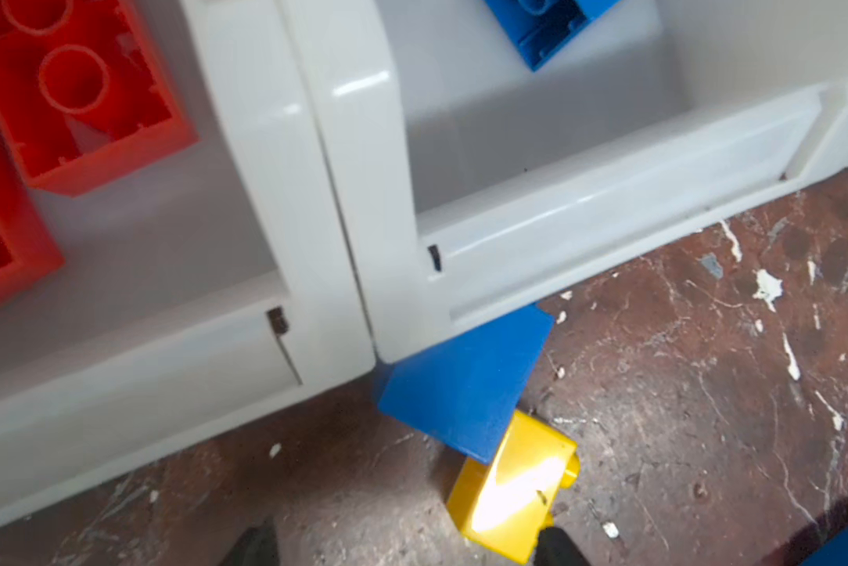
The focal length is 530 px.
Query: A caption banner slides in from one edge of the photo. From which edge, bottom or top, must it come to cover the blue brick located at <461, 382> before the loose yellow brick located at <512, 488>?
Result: Top
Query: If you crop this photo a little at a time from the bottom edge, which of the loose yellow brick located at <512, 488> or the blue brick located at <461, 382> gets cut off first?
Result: The loose yellow brick
